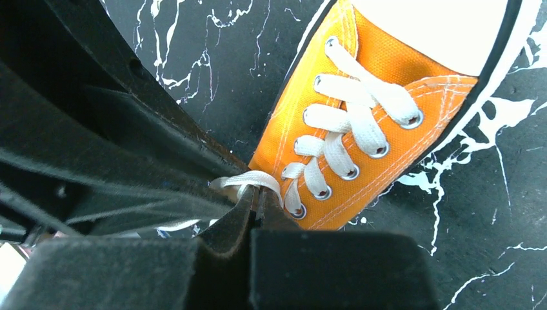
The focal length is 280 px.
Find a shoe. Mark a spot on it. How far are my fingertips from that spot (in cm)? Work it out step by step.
Where the fingertips would meet: at (259, 191), depth ≈ 14.9 cm
Shoe: at (401, 64), depth ≈ 10.7 cm
Ahead = object depth - fingertip depth = 10.7 - 14.9 = -4.2 cm
Right of the fingertips ≈ 5.7 cm
Down from the fingertips ≈ -5.4 cm
Distance = √(ahead² + right² + down²) = √((-4.2)² + 5.7² + (-5.4)²) = 8.9 cm
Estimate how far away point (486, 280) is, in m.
0.153
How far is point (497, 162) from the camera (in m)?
0.134
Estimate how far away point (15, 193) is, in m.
0.093
